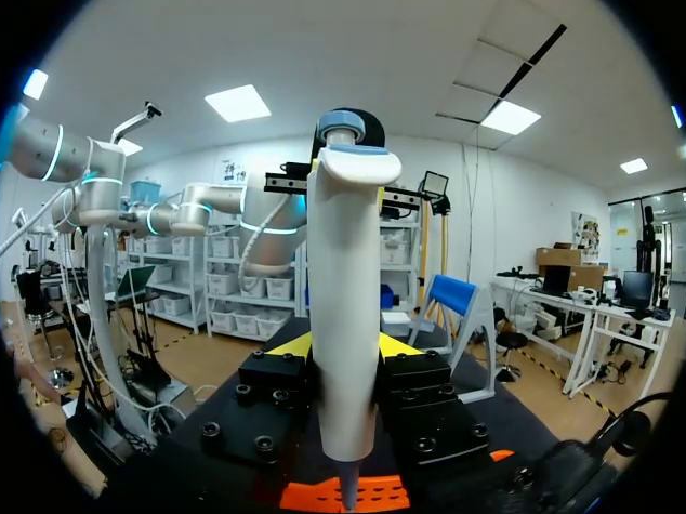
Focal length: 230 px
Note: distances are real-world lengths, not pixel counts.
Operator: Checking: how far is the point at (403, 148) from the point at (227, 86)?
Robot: Approximately 7 feet
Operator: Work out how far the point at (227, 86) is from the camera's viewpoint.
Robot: Approximately 5 feet
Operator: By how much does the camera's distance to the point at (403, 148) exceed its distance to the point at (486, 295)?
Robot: Approximately 8 feet
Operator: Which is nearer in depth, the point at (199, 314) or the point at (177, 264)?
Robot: The point at (199, 314)
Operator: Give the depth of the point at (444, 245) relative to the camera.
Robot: Approximately 7 feet
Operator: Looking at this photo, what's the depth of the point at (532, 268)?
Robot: Approximately 8 feet
